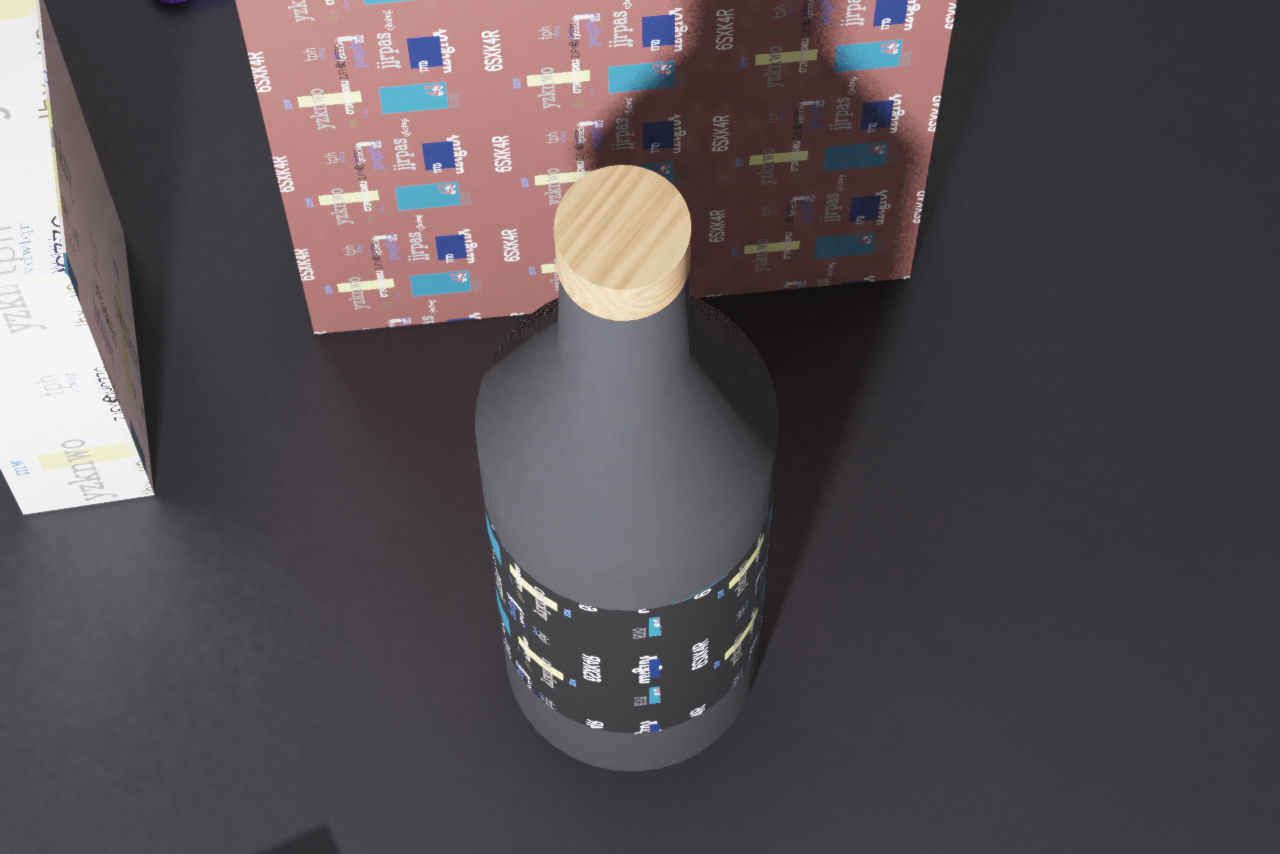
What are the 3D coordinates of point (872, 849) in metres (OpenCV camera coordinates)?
(0.068, 0.124, 1.008)

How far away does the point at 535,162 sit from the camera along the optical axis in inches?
38.25

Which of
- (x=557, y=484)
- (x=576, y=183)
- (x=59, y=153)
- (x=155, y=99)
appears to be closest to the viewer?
(x=576, y=183)

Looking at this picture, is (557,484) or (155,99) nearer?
(557,484)

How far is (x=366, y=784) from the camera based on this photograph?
1.016m

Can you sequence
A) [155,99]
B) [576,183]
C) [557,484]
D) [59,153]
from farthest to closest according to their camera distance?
[155,99], [59,153], [557,484], [576,183]

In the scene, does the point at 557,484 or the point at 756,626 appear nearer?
the point at 557,484

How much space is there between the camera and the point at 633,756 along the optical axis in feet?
3.288

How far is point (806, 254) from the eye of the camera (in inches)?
41.32

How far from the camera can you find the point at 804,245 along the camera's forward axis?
1043 millimetres

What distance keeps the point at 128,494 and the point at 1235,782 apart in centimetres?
34.4

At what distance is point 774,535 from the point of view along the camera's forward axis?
3.425 feet

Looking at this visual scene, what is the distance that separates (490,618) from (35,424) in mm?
150

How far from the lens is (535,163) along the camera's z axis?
972 mm

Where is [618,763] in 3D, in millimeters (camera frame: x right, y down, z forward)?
(-6, 99, 1010)

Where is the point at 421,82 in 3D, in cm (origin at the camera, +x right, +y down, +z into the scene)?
(-5.8, -9.2, 91.9)

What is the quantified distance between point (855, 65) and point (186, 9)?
273mm

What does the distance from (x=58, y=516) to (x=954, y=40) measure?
1.058 ft

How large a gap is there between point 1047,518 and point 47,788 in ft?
1.020

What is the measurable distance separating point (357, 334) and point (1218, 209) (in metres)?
0.274

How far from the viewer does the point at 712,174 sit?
0.990m

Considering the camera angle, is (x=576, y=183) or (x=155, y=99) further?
(x=155, y=99)

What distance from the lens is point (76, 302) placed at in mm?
912
